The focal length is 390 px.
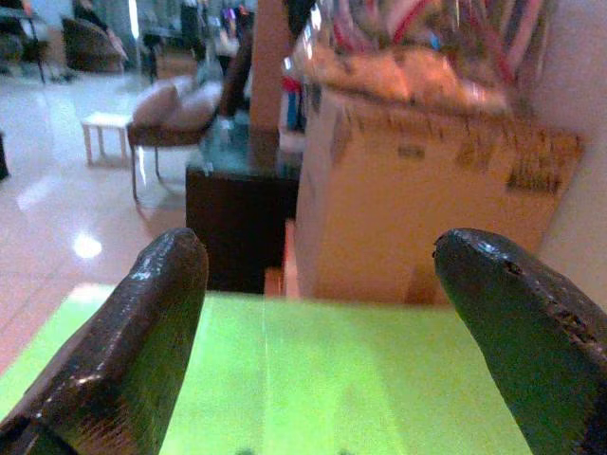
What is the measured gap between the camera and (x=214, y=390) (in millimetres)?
357

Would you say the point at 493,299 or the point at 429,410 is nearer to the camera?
the point at 493,299

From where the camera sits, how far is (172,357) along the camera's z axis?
7.5 cm

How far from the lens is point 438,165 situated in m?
0.462

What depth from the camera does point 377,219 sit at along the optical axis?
19.31 inches

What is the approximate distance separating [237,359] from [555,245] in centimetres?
43.5

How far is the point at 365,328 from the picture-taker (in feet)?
1.546

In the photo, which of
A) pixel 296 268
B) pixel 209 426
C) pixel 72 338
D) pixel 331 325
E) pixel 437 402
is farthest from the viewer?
pixel 296 268

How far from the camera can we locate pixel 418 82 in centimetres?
49.4

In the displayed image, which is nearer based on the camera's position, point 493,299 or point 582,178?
point 493,299

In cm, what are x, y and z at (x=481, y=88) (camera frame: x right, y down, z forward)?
(22.7, -18.0, 50.2)

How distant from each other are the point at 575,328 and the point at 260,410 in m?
0.330

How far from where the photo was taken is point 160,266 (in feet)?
0.254

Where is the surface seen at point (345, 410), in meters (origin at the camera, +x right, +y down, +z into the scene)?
(0.036, 0.172, 0.358)

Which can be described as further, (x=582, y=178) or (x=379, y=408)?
(x=582, y=178)

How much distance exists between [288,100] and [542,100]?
72.8cm

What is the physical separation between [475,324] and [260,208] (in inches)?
32.58

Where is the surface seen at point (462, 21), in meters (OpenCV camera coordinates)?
(0.193, -0.255, 0.477)

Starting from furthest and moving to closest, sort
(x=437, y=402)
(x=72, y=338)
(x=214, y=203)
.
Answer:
(x=214, y=203) → (x=437, y=402) → (x=72, y=338)

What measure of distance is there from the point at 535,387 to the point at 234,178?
0.832m

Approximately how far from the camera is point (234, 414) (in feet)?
1.104

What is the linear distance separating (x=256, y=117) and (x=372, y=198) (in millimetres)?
837

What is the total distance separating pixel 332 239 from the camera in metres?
0.500
